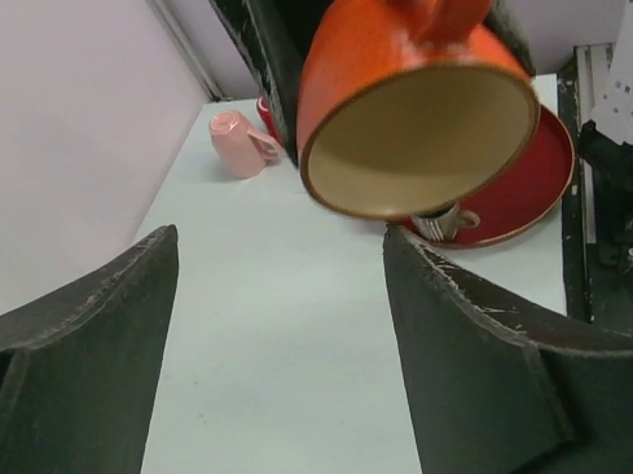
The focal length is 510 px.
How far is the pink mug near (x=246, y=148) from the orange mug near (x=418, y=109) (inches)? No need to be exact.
30 in

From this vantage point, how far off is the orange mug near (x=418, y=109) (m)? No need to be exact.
0.14 m

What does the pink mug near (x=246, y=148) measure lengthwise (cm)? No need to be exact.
13 cm

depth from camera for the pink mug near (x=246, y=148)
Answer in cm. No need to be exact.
89 cm

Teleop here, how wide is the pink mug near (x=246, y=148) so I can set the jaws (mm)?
84 mm

